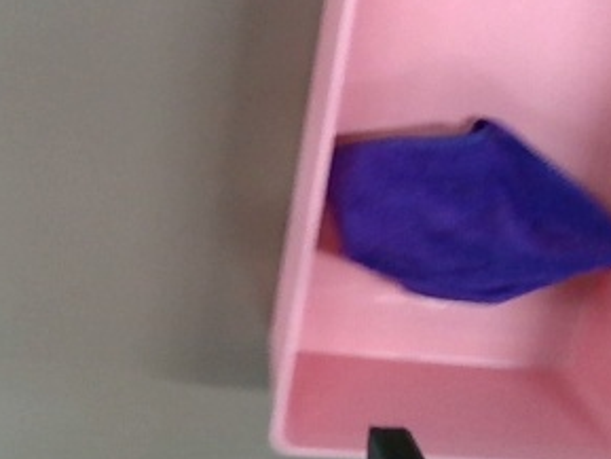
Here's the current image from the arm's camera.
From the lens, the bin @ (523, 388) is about 23 inches away.
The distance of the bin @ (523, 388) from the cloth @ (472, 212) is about 6 inches.
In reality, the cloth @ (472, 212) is 5 inches wide.
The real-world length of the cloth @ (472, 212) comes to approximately 7 inches.
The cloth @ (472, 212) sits 20 inches from the camera.
